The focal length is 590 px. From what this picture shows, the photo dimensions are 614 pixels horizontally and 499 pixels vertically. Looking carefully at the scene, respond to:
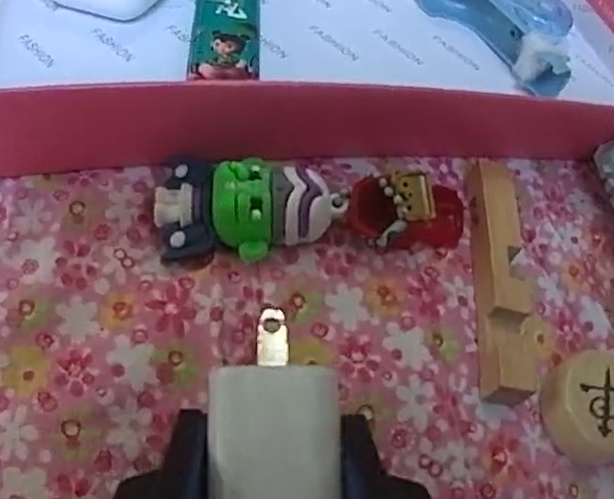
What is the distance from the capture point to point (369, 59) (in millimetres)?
209

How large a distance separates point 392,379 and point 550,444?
0.154ft

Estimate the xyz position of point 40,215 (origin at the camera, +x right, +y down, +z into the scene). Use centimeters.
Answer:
(-7.1, -1.0, 14.6)

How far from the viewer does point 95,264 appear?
14.1 centimetres

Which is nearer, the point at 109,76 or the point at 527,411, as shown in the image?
the point at 527,411

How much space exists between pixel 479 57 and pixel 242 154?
12.2 centimetres

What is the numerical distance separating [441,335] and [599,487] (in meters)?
0.061

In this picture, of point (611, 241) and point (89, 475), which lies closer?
point (89, 475)

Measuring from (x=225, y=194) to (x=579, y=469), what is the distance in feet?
0.382

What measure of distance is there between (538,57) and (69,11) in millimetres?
176

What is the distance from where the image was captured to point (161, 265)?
0.145 metres

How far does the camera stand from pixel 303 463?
10.2 cm

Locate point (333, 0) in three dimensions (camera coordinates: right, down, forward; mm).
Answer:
(12, -102, 227)

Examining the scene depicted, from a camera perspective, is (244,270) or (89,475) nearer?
(89,475)

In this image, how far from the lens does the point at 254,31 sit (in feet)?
0.616

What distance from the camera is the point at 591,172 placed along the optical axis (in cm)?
20.6

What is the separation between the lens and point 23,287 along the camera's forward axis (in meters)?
0.133

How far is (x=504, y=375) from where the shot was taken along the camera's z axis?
13.5 cm

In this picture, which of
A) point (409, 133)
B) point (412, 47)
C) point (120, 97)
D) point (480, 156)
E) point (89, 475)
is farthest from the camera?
point (412, 47)

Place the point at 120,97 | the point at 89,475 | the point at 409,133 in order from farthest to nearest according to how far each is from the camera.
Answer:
the point at 409,133
the point at 120,97
the point at 89,475

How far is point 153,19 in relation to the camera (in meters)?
0.197

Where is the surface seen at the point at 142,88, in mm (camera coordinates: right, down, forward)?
(-39, -39, 133)

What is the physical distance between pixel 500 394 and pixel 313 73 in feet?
0.400
